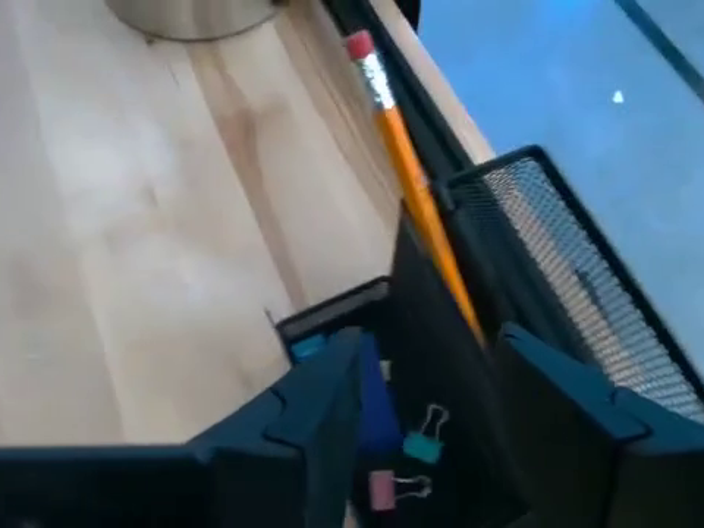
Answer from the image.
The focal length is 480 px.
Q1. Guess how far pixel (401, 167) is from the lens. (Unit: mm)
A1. Approximately 137 millimetres.

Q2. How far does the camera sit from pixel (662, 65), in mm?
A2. Roughly 1384 millimetres.

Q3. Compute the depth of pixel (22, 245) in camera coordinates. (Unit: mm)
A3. Depth: 252 millimetres.

